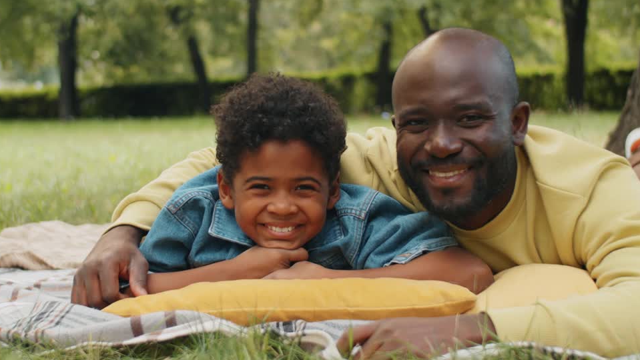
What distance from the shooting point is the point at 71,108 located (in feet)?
74.4

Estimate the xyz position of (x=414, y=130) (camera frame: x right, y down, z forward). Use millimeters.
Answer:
(346, -183, 2652)

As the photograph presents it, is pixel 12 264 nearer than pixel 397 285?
No

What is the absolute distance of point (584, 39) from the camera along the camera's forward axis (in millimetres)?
19676

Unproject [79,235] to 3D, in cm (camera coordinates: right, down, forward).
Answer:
(-146, 33, 434)

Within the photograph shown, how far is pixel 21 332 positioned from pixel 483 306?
1.49 metres

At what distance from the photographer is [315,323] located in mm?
2255

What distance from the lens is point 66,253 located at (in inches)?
152

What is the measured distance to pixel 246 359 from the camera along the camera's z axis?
1917mm

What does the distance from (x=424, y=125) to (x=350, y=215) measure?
48 centimetres

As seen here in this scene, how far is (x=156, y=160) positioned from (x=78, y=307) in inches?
208

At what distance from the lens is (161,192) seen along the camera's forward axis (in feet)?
10.6

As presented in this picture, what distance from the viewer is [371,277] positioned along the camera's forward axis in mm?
2612

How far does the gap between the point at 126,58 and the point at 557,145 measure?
25207 millimetres

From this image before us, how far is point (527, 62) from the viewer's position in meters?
28.6

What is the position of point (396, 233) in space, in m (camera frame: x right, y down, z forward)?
(0.29, 0.20, 2.78)

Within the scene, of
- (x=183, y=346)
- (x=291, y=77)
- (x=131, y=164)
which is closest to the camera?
(x=183, y=346)

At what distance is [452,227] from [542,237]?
0.35 m

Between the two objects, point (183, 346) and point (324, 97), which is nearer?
point (183, 346)

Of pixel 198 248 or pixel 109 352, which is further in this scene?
pixel 198 248

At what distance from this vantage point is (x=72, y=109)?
23.5 meters

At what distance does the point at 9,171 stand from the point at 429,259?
18.7 feet

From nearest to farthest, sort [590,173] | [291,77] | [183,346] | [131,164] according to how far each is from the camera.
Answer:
[183,346], [590,173], [291,77], [131,164]
